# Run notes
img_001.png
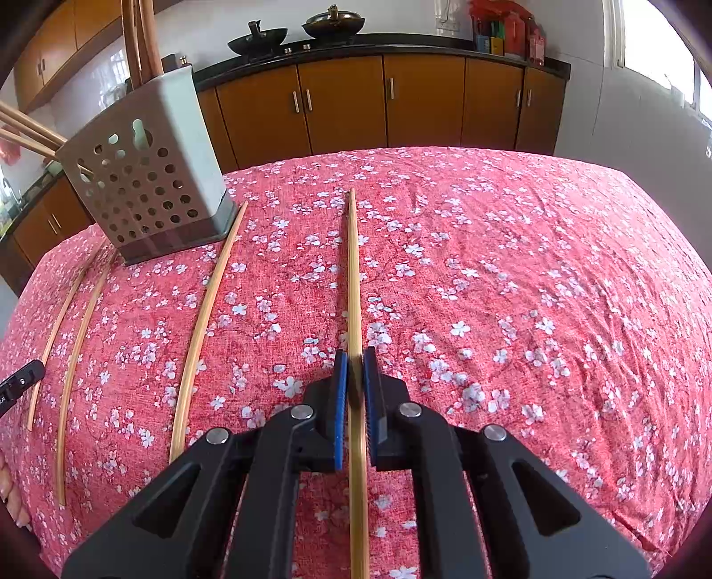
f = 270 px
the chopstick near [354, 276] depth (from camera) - 15.8 centimetres.
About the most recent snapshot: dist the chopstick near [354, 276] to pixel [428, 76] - 126.9 centimetres.
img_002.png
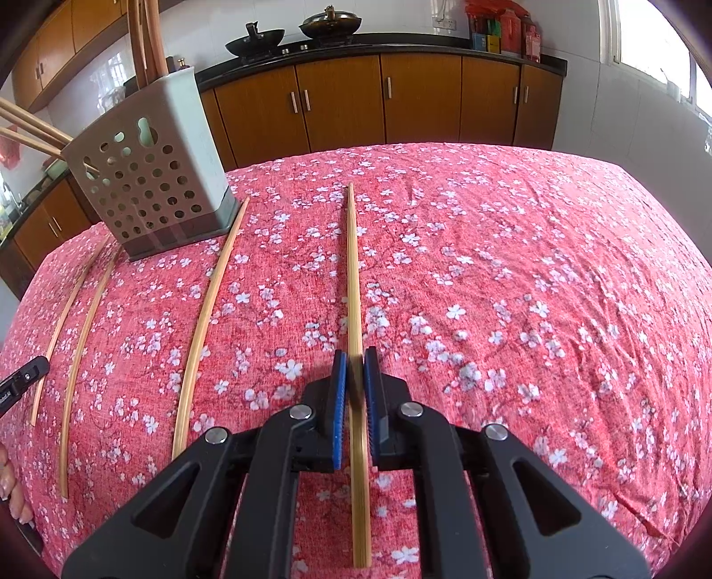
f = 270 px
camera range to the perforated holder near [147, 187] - 15.6 centimetres.
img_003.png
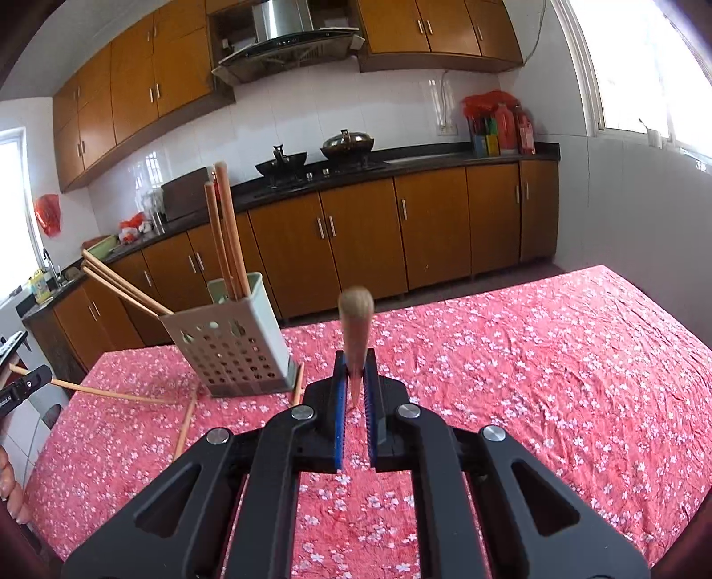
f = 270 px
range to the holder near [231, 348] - 27.6 centimetres.
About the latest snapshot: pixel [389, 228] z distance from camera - 136.2 centimetres.
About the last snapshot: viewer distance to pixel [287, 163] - 129.0 centimetres.
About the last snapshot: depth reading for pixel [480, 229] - 141.3 centimetres.
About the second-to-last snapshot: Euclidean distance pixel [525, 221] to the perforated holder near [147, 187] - 30.0 centimetres.
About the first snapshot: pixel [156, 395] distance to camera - 11.6 centimetres.
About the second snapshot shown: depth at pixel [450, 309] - 13.9 centimetres.
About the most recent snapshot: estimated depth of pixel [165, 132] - 134.8 centimetres.
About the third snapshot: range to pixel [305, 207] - 126.3 centimetres.
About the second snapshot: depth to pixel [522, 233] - 17.7 centimetres.
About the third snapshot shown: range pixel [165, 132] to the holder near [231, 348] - 199.4 centimetres.
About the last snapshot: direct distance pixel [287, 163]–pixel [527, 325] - 133.2 centimetres.
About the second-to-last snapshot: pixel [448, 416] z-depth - 10.4 centimetres.
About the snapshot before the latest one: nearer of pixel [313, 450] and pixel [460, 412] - Pixel [313, 450].
